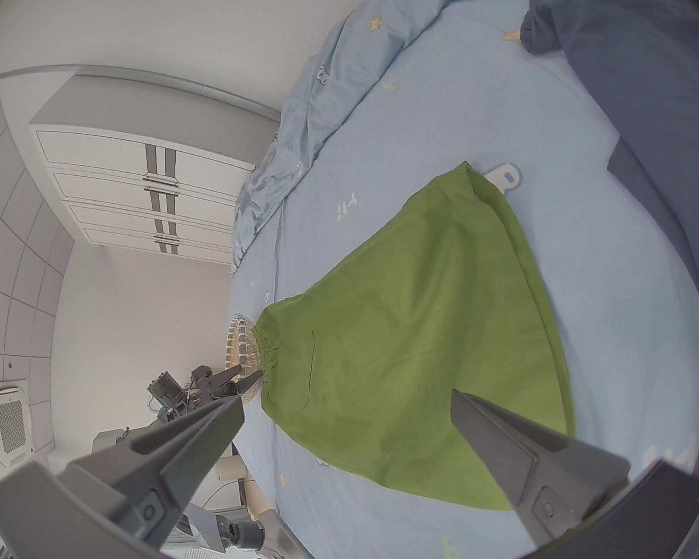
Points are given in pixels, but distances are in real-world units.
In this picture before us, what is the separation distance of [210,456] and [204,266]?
2889 millimetres

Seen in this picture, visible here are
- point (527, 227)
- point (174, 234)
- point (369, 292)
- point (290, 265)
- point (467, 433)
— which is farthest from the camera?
point (174, 234)

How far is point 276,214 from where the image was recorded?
0.690 meters

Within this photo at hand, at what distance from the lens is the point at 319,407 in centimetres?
27.5

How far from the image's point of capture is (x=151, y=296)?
2.126m

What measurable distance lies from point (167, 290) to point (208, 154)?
2038 mm

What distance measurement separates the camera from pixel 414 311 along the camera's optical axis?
0.658 feet

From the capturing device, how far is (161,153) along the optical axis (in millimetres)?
930

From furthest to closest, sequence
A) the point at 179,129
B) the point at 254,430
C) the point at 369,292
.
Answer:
the point at 179,129, the point at 254,430, the point at 369,292

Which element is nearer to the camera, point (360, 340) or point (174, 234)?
point (360, 340)

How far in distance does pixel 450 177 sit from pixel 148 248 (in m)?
2.729

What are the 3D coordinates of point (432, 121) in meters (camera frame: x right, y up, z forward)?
(0.102, 0.192, 0.236)

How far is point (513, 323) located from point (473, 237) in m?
0.070

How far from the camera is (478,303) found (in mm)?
158

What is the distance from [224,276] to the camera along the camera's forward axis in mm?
2521

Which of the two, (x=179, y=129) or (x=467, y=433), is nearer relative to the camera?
(x=467, y=433)

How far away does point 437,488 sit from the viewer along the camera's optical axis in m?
0.141

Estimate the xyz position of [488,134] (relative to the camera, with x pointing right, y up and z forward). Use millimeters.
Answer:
(134, 140, 177)

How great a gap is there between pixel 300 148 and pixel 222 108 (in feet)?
3.953

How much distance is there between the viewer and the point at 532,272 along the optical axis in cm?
13.8

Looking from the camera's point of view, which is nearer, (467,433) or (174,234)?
(467,433)

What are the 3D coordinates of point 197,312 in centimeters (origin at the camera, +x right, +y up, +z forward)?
(-184.7, -38.6, 240.9)

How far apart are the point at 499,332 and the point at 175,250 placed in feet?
8.646
